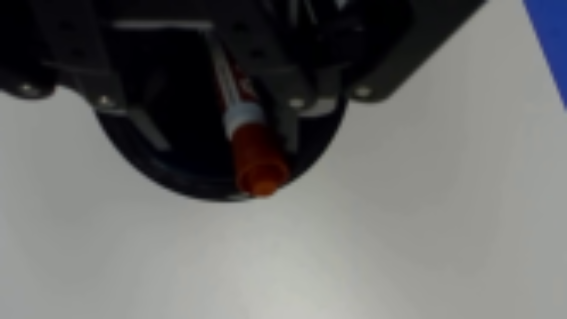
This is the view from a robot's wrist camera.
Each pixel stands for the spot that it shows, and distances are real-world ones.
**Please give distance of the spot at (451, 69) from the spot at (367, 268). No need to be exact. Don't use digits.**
Thirteen centimetres.

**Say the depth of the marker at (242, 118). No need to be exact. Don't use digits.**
Seventeen centimetres.

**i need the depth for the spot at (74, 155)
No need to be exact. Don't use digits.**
Twenty-eight centimetres.

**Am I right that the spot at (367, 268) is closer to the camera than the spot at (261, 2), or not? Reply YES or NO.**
NO.

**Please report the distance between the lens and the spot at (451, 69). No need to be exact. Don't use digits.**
Twenty-five centimetres.

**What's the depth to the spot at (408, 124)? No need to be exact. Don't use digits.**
Twenty-six centimetres.

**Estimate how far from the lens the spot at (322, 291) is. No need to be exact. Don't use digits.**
Twenty-eight centimetres.

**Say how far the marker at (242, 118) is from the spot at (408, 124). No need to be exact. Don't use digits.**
Twelve centimetres.

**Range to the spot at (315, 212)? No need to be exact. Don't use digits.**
Twenty-seven centimetres.

